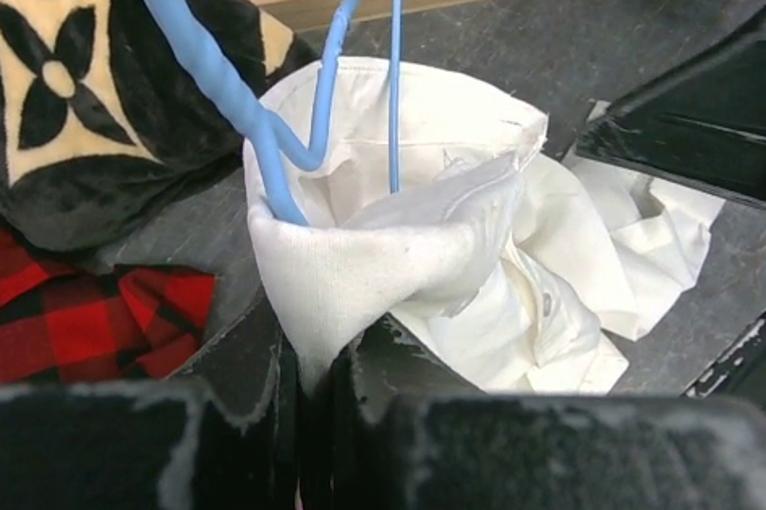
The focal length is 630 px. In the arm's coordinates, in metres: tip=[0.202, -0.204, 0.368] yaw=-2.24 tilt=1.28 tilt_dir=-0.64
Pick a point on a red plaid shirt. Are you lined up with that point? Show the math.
Red plaid shirt: pixel (10, 313)
Spot straight below the gripper: (317, 263)
Gap right in the picture ≈ -0.235 m
Gap up in the picture ≈ 0.044 m (measured in the arm's xy plane; from this camera angle, the point appears below the landing spot)
Picture right, in the arm's axes = (cos(yaw), sin(yaw)) = (cos(-2.24), sin(-2.24)) = (-0.620, -0.784)
Picture up, in the arm's axes = (-sin(yaw), cos(yaw)) = (0.784, -0.620)
Move = gap right × picture right + gap up × picture up = -0.235 × (-0.620, -0.784) + 0.044 × (0.784, -0.620) = (0.180, 0.157) m
Target = tip + move = (0.202, -0.204) + (0.180, 0.157) = (0.382, -0.047) m
Length of the move = √(0.180² + 0.157²) = 0.239 m
Lined up (within 0.02 m)? 0.239 ≥ 0.02, so no
